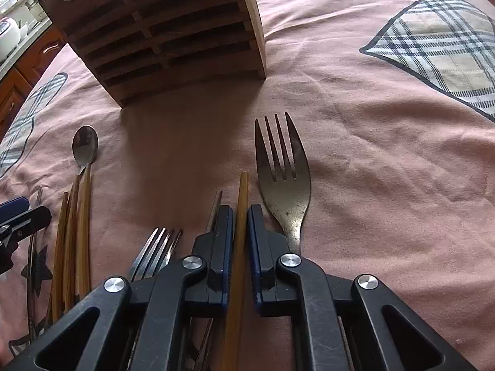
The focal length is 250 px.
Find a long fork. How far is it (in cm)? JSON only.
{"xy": [285, 185], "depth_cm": 13.0}
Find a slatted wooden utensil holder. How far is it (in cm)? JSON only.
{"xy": [157, 10], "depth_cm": 14.3}
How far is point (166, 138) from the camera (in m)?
0.176
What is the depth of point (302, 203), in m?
0.122
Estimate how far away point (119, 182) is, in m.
0.166
